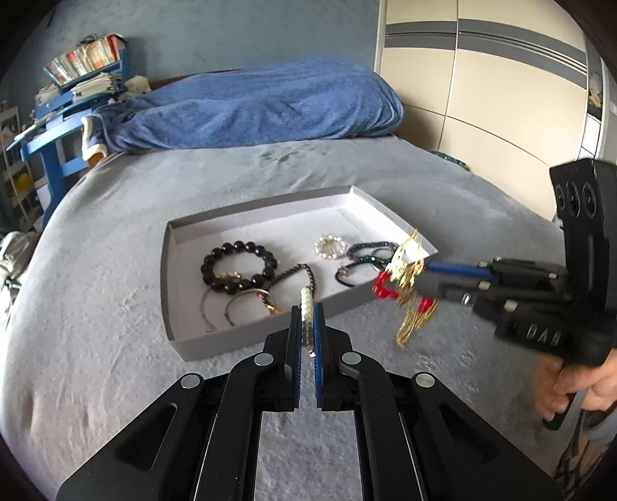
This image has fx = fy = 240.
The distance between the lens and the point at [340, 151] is 0.707 meters.
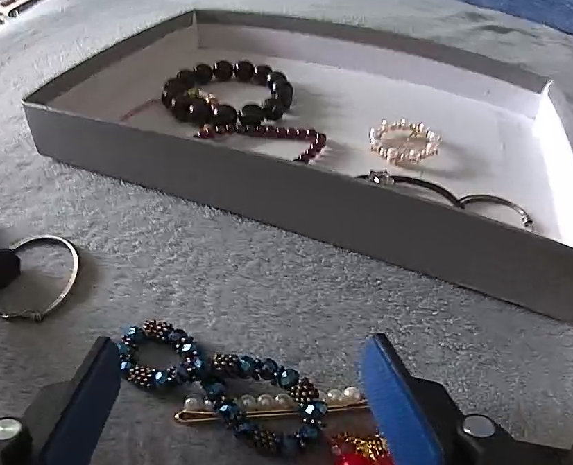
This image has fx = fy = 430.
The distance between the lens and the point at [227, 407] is 0.119 meters.
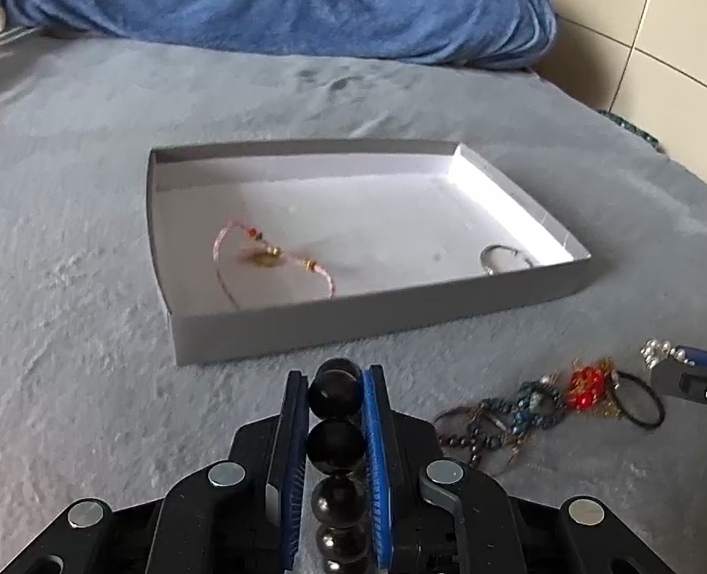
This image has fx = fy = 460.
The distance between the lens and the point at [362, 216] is 0.361 meters.
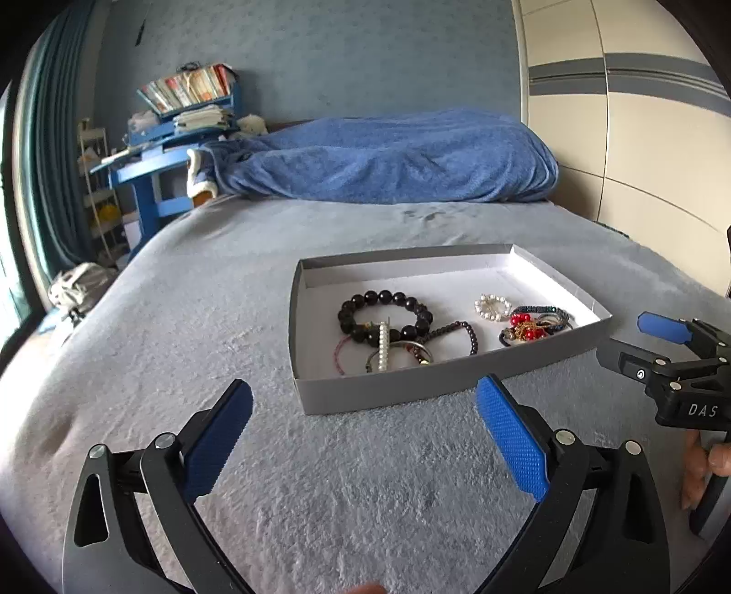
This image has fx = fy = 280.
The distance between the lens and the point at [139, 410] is 0.158 meters.
